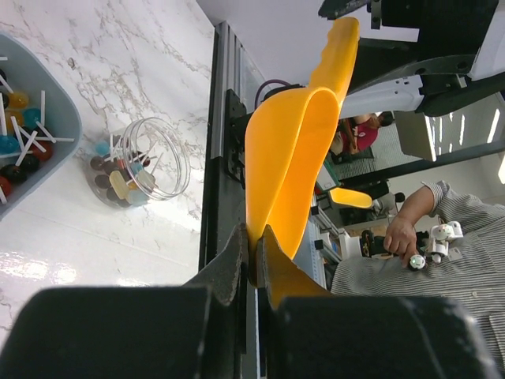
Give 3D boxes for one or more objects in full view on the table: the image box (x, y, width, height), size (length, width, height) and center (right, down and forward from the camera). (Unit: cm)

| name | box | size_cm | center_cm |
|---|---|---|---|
| clear glass jar | [86, 118, 104, 90] | [15.8, 10.0, 2.6] | [-11.6, -3.3, 36.6] |

